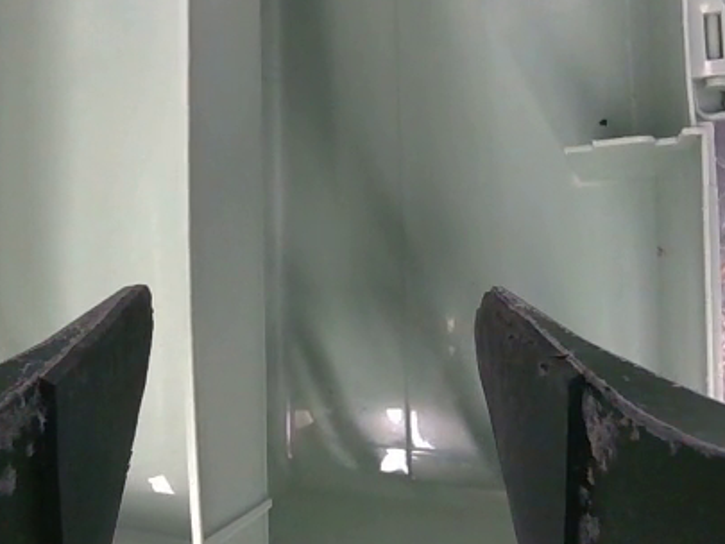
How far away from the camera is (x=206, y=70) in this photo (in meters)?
0.212

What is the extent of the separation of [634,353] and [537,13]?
0.162m

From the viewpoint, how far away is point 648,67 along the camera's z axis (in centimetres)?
31.0

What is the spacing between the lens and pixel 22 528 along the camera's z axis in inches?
3.38

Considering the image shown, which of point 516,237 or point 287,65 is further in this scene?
point 287,65

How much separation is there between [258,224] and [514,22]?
175 millimetres

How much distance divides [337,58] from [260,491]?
227mm

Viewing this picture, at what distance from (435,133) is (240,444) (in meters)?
0.188

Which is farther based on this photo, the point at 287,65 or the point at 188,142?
the point at 287,65

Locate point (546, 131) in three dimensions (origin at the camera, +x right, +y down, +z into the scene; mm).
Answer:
(85, -66, 327)

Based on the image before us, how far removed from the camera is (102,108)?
10.45 inches

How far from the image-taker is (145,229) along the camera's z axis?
0.845 ft

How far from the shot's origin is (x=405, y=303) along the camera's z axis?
35.5 cm

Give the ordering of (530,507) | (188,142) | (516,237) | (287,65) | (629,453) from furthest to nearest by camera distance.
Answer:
(287,65)
(516,237)
(188,142)
(530,507)
(629,453)

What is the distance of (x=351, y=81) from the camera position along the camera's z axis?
0.363m

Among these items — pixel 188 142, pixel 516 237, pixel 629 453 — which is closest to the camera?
pixel 629 453

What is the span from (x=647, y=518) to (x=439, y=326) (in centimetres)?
27.0

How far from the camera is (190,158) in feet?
0.672

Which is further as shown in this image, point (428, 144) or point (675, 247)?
point (428, 144)

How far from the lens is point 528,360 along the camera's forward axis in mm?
117

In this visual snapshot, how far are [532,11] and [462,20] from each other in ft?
0.109

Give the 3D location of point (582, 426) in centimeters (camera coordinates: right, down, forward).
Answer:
(2.9, 2.0, 9.6)

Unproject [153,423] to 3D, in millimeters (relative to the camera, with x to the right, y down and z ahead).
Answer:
(-77, 55, 258)
